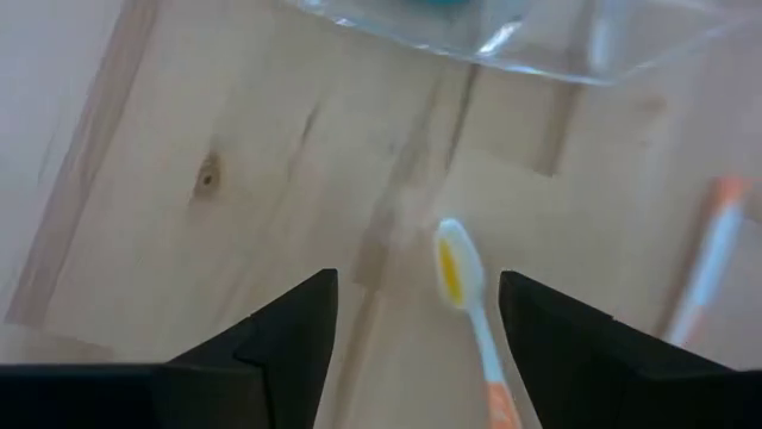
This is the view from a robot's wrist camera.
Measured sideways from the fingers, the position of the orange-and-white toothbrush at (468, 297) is 2.3 cm to the right.
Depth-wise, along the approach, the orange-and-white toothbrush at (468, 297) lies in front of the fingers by 3.6 cm.
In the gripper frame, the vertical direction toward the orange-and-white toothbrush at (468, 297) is down.
